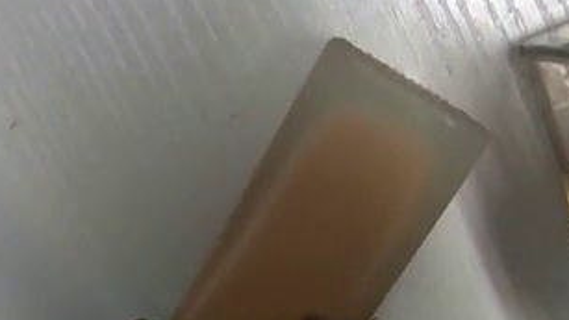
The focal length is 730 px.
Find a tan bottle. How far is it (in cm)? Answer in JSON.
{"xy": [369, 156], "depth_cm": 12.1}
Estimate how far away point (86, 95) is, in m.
0.151
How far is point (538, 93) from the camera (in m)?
0.143
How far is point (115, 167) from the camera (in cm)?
15.5
